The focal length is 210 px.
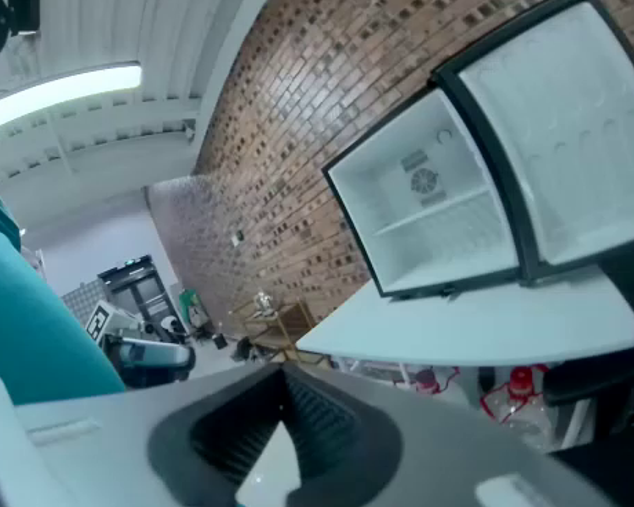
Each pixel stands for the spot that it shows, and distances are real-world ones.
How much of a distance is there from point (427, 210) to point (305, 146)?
2.414ft

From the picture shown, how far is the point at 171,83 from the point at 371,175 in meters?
1.98

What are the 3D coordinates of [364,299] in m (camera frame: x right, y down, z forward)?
(0.187, 0.177, 0.800)

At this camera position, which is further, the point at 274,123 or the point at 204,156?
the point at 204,156

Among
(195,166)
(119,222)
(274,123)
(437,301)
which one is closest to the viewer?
(437,301)

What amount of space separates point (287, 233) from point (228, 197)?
812mm

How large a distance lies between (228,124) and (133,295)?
513.3 centimetres

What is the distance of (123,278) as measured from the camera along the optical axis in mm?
3876

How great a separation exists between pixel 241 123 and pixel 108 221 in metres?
5.42

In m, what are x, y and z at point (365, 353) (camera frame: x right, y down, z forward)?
(0.121, 0.234, 0.466)

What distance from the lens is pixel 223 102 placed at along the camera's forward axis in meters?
1.33

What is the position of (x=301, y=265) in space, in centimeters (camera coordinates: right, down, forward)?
(-11.0, 8.2, 147.0)

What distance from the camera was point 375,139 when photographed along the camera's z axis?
513 mm

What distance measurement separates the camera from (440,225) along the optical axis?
65.8 centimetres

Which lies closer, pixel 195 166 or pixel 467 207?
pixel 467 207

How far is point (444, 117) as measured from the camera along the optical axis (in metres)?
0.49

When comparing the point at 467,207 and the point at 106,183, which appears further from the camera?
the point at 106,183

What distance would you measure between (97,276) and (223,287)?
407.0 cm

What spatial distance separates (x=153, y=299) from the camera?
4.25 meters

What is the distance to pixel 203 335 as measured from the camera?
4096 millimetres

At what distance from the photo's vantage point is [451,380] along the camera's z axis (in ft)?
1.76

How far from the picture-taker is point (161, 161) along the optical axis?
1673 millimetres

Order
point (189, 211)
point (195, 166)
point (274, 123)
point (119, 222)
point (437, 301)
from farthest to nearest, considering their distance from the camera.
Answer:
point (119, 222) > point (189, 211) > point (195, 166) > point (274, 123) > point (437, 301)
